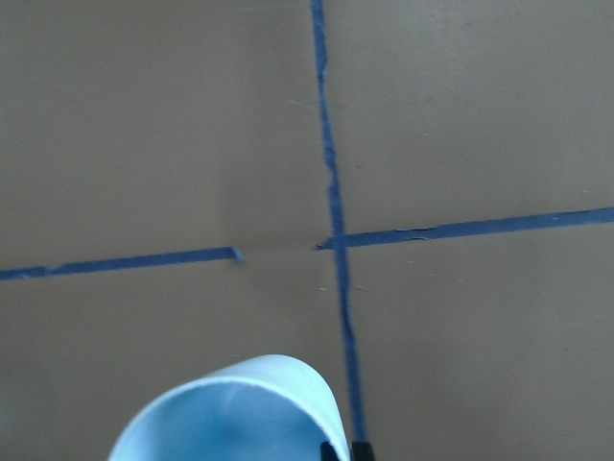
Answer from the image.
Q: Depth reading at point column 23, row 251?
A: Roughly 410 mm.
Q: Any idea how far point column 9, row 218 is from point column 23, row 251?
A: Approximately 36 mm.
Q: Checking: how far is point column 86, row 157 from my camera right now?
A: Point column 86, row 157 sits about 402 mm away.
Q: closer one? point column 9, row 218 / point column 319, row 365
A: Point column 319, row 365 is in front.
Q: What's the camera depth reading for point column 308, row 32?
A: Estimated at 363 mm.
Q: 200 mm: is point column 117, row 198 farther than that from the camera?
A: yep
